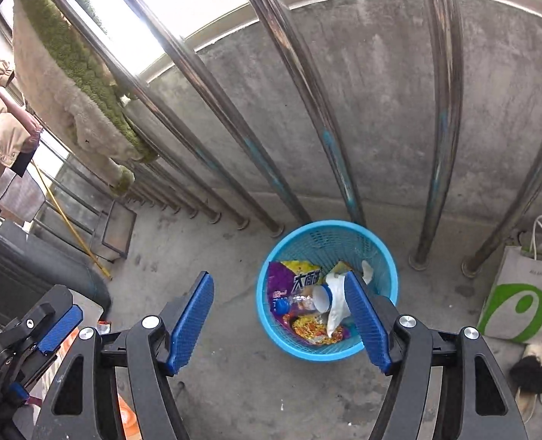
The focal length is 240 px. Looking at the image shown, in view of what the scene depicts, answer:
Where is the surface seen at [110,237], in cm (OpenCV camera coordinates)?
(-91.5, 10.3, 110.0)

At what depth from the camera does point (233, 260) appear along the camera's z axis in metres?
0.817

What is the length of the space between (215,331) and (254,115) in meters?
0.662

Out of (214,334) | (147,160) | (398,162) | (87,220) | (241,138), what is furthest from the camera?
(87,220)

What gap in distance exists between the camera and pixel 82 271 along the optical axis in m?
0.981

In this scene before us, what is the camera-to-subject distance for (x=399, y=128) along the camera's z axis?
14.80 inches

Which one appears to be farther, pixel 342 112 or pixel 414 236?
pixel 414 236

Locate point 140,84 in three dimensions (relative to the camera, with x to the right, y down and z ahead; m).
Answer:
(-0.247, -0.251, 0.333)

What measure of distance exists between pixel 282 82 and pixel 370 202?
1.431ft

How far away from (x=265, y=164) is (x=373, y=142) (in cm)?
23.2

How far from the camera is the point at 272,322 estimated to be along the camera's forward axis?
0.428 m

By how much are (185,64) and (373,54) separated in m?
0.278

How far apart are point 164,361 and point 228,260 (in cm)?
78.1

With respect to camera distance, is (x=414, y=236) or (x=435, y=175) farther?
(x=414, y=236)

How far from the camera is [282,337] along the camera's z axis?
0.394 m

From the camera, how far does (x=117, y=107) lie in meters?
0.385

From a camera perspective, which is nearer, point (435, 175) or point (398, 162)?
point (435, 175)

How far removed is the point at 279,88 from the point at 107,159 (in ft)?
1.842

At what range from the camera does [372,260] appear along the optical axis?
464 millimetres

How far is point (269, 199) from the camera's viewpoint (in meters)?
0.871

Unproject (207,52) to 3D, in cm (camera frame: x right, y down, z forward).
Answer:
(-13.4, -33.9, 37.5)

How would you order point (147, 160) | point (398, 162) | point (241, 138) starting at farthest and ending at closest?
point (147, 160) > point (398, 162) > point (241, 138)

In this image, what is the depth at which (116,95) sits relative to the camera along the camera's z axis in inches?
14.51
